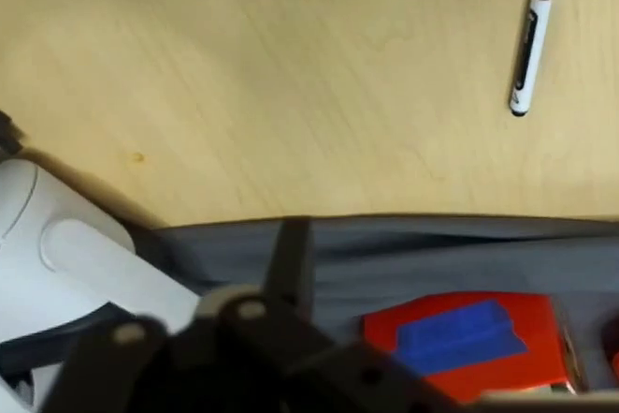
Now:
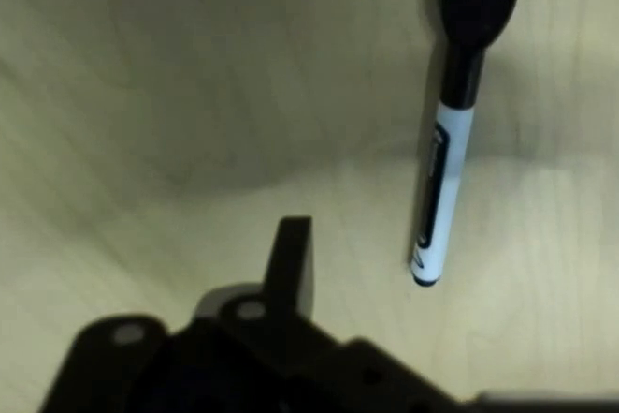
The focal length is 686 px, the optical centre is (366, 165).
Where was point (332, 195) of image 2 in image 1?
[465, 55]
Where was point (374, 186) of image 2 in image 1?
[490, 50]
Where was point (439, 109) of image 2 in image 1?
[532, 0]
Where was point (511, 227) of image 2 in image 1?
[572, 78]
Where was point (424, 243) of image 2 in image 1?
[519, 87]
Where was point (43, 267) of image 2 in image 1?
[292, 106]
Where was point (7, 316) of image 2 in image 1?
[264, 140]
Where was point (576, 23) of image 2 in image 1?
out of view
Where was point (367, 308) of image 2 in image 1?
[480, 136]
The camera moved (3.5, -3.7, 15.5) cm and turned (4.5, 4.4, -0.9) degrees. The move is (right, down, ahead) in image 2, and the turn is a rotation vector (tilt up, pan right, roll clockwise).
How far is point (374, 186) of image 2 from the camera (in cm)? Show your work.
Match in image 1: (490, 50)
Lens distortion: small
Without the rotation = (490, 50) rotated by (-4.5, -4.4, 0.9) degrees = (437, 107)
Parallax in y = 107 - 186 = -79 px
Pixels from centre = 107 - 165 = -58 px
Depth = (focal length × move down - pixels from centre × move ahead) / parallax = (686 × (-3.7) - (-58) × 15.5) / (-79) = (-2538.2 - (-899)) / (-79) = -1639.2 / (-79) = 20.7 cm
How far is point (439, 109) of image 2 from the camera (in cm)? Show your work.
Match in image 1: (532, 0)
Lens distortion: small
Without the rotation = (532, 0) rotated by (-4.5, -4.4, 0.9) degrees = (477, 60)
Parallax in y = 60 - 109 = -49 px
Pixels from centre = 60 - 165 = -105 px
Depth = (focal length × move down - pixels from centre × move ahead) / parallax = (686 × (-3.7) - (-105) × 15.5) / (-49) = (-2538.2 - (-1627.5)) / (-49) = -910.7 / (-49) = 18.6 cm
